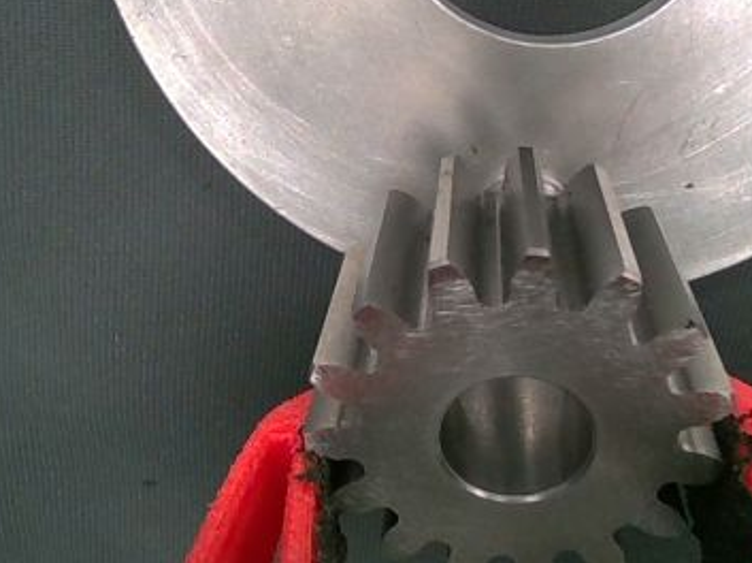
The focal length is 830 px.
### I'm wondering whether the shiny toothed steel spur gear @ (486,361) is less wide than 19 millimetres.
no

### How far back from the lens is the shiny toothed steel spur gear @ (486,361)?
The shiny toothed steel spur gear @ (486,361) appears at a camera distance of 2.9 inches.

